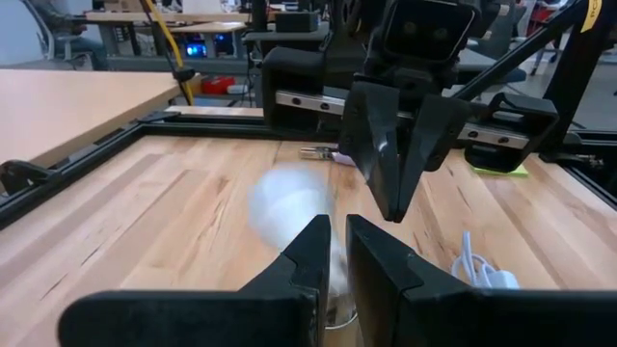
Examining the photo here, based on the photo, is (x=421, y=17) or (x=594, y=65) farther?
(x=594, y=65)

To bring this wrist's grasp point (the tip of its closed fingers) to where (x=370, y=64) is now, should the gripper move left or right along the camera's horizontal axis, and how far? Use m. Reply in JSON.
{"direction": "right", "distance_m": 0.029}

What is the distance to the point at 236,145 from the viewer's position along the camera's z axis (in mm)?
547

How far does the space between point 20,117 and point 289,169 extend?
1.947 ft

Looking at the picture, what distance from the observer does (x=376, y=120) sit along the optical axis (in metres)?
0.18

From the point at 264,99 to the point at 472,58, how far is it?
3.392 ft

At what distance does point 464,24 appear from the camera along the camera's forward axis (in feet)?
0.58

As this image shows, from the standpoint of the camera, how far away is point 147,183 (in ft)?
1.42

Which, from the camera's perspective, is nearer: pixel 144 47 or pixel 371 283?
pixel 371 283

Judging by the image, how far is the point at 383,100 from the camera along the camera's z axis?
7.23 inches

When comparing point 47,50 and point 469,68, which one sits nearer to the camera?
point 469,68

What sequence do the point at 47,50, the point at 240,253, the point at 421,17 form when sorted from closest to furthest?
the point at 421,17 → the point at 240,253 → the point at 47,50

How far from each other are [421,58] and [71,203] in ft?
1.42

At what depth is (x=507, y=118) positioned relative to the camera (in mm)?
205

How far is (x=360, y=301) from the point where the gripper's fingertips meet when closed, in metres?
0.03

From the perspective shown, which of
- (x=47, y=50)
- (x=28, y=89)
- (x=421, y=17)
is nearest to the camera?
(x=421, y=17)

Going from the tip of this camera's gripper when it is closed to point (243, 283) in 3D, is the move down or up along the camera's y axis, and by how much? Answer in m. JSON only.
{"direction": "down", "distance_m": 0.079}

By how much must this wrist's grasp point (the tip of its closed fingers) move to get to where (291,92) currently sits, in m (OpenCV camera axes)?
(-0.023, -0.077, 0.105)

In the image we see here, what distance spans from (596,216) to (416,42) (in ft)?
1.18

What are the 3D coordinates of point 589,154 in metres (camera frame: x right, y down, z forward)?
(0.477, -0.037, 0.529)

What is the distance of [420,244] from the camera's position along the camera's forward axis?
13.08 inches

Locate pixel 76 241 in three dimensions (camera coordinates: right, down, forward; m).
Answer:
(-0.250, 0.069, 0.329)

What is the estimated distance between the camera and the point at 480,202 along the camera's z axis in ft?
1.31

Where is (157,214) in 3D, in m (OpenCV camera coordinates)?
(-0.183, 0.046, 0.372)

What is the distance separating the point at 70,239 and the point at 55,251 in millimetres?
19

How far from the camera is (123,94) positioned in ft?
2.58

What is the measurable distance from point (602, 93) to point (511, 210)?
3493 millimetres
